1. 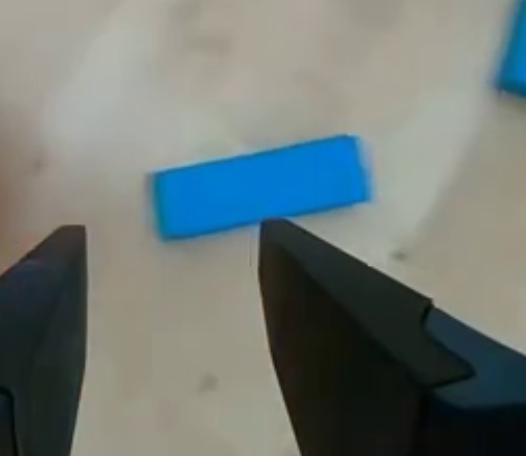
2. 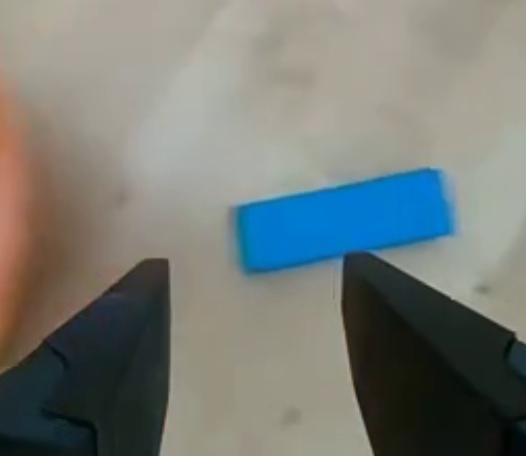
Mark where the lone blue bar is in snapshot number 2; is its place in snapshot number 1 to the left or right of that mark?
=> left
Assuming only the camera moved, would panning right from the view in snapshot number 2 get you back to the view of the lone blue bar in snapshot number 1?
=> yes
